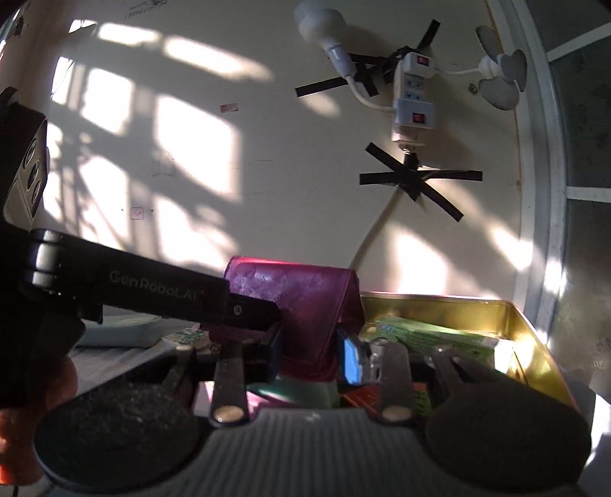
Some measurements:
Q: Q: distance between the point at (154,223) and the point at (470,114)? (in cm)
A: About 61.9 centimetres.
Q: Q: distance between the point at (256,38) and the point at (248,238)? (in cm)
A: About 37.6 centimetres.
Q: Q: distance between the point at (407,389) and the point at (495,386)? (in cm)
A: About 2.5 centimetres.
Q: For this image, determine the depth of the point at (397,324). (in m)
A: About 0.380 metres.
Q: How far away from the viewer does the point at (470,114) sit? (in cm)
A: About 41.6 centimetres.
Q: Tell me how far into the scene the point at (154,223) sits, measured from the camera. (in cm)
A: About 46.4 centimetres.
